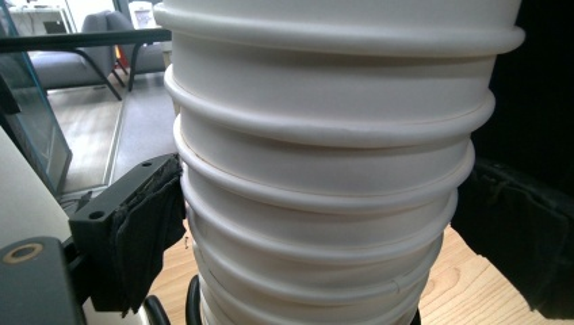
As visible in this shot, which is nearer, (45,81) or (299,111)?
(299,111)

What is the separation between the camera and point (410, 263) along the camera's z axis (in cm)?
6.6

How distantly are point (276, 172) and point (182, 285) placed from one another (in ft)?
0.932

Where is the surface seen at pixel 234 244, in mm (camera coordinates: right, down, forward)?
(-11, 18, 63)

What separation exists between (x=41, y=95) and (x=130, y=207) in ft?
6.258

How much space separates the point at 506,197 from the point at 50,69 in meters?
3.239

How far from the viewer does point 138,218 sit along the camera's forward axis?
0.069m

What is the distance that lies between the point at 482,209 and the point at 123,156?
6.940ft

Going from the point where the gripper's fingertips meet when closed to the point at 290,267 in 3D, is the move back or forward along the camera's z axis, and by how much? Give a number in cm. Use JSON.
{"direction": "back", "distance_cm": 5.3}

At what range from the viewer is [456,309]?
26.1 cm

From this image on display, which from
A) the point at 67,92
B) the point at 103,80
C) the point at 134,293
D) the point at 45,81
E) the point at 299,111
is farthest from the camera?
the point at 67,92

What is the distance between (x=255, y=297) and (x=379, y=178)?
41 millimetres

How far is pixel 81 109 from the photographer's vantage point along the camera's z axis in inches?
105.10

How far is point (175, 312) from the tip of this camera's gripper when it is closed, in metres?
0.225

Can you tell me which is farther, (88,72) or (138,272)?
(88,72)

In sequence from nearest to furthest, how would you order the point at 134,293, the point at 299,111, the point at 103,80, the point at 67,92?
1. the point at 299,111
2. the point at 134,293
3. the point at 103,80
4. the point at 67,92

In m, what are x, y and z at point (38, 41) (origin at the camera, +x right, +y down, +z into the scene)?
(-0.700, -0.342, 0.823)

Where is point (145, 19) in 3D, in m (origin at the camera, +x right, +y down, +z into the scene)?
(-1.872, -1.896, 3.868)

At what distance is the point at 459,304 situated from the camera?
265mm

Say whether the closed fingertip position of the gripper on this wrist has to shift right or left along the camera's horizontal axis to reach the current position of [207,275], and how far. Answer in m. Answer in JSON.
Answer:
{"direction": "left", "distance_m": 0.030}

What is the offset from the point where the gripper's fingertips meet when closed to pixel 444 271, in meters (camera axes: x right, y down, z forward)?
(0.151, 0.103, 0.183)

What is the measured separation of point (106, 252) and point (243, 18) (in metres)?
0.055

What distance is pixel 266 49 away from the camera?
4.4 centimetres

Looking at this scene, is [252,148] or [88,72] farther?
[88,72]

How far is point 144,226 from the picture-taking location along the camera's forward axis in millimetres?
71

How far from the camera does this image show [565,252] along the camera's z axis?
0.208 ft

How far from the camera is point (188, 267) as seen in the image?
1.005 feet
